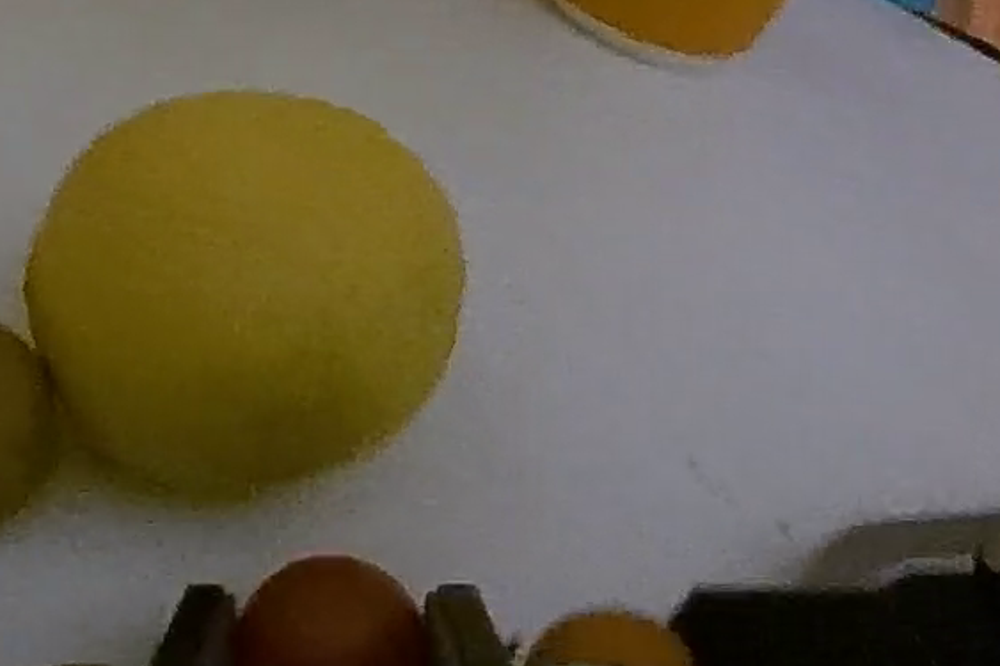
What's the big yellow lemon at (242,267)'s width?
A: 0.057 metres
B: 0.099 metres
A: 0.057 metres
Tell me the distance from the camera to the small dark red round fruit at (331,636).
A: 0.236 metres
B: 0.597 metres
C: 0.375 metres
D: 0.148 metres
D: 0.148 metres
Compute the depth of the big yellow lemon at (242,267) in camera coordinates.
A: 0.159 metres
B: 0.085 metres
A: 0.159 metres
